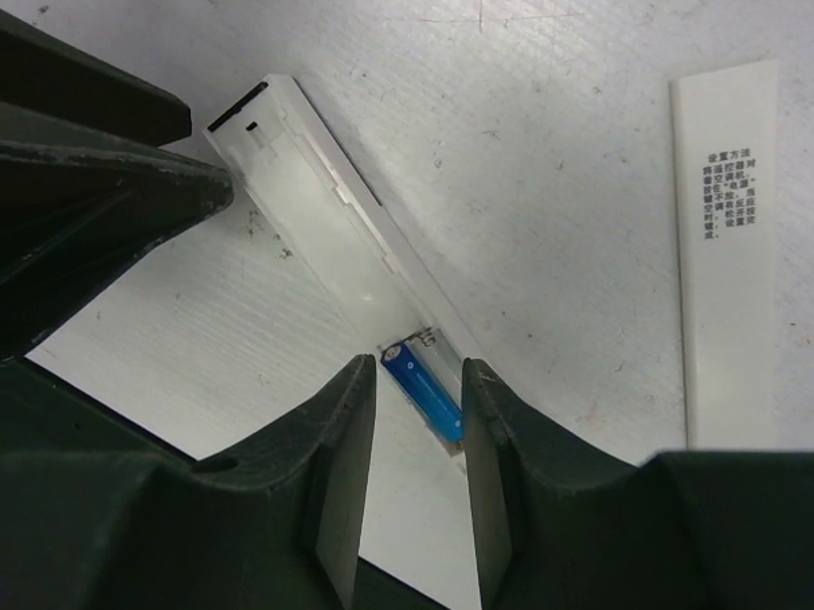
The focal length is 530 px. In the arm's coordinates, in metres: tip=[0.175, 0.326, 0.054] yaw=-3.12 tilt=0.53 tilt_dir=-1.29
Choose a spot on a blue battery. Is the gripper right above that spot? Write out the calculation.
Blue battery: at (427, 395)
Spot straight below the gripper: (434, 316)
Offset right in the picture ≈ -0.002 m
Offset up in the picture ≈ -0.025 m
Picture right, in the arm's axes = (cos(yaw), sin(yaw)) = (cos(-3.12), sin(-3.12)) = (-1.000, -0.022)
Picture up, in the arm's axes = (-sin(yaw), cos(yaw)) = (0.022, -1.000)
Move = offset right * picture right + offset up * picture up = -0.002 * (-1.000, -0.022) + (-0.025) * (0.022, -1.000) = (0.001, 0.025) m
New position = tip + move = (0.175, 0.326) + (0.001, 0.025) = (0.176, 0.351) m
Distance to move = sqrt(0.001^2 + 0.025^2) = 0.025 m
Lined up (within 0.02 m)? 0.025 >= 0.02, so no
